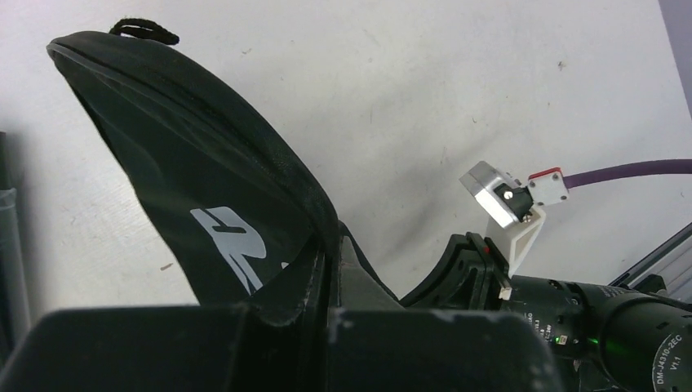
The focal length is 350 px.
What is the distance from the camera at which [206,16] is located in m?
0.340

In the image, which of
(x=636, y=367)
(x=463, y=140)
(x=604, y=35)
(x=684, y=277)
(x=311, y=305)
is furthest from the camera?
(x=684, y=277)

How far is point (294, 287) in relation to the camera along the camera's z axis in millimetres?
89

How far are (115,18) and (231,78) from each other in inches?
4.41

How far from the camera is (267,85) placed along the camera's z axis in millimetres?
362

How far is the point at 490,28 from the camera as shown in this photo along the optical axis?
0.419 metres

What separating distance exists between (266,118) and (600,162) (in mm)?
451

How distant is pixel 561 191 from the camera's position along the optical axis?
22.4 centimetres

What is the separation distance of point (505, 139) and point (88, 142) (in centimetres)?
45.6

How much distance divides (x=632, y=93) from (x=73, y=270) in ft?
2.326

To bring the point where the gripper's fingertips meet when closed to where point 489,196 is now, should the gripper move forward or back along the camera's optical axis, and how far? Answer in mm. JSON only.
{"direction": "forward", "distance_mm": 87}

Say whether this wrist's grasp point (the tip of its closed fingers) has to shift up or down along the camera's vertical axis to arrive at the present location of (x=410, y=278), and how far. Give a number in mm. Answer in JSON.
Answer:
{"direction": "down", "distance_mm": 77}

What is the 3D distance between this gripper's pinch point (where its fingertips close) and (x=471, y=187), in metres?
0.141

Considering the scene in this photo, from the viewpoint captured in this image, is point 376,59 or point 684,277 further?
point 684,277

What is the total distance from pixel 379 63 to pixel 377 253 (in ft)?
0.703

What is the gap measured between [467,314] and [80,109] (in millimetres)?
396

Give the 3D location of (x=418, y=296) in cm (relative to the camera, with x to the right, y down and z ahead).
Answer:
(5.9, 7.7, 28.2)

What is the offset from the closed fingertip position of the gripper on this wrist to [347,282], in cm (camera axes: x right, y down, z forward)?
(0.6, 0.4, -5.8)

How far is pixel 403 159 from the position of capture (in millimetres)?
408

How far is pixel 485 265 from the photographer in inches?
9.62

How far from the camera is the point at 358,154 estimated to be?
394mm

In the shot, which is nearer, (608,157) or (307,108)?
(307,108)

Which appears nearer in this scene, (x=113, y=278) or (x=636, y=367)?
(x=636, y=367)

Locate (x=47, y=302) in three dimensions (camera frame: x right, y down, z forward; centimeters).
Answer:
(-28.2, 9.7, 33.1)

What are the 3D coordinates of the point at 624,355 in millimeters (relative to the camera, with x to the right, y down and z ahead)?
(167, 92, 208)

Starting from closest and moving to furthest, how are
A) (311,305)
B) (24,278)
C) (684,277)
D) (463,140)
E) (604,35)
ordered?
(311,305)
(24,278)
(463,140)
(604,35)
(684,277)

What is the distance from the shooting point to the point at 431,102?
0.410 meters
